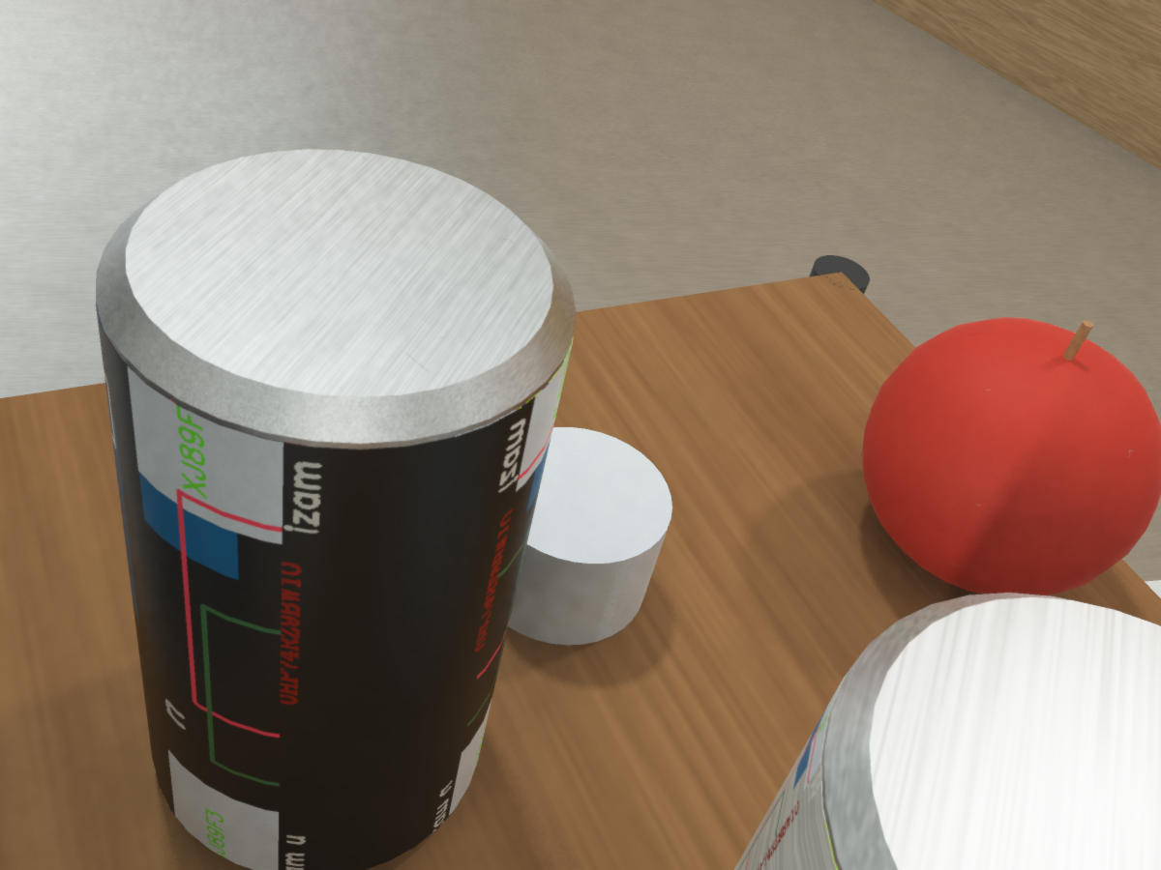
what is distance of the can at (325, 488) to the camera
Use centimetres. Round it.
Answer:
approx. 15cm
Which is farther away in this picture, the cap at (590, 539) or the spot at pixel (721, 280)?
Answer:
the spot at pixel (721, 280)
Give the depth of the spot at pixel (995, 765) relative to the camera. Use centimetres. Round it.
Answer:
approx. 13cm
